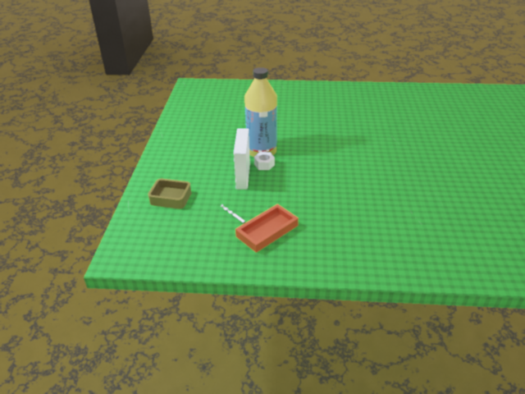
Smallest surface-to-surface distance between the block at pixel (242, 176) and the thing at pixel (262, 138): 1 inch
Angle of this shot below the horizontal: 38 deg
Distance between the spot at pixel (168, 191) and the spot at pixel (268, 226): 9 inches
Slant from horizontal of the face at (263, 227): 0 deg
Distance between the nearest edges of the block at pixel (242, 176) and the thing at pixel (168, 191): 4 inches
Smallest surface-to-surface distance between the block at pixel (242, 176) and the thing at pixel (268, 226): 4 inches
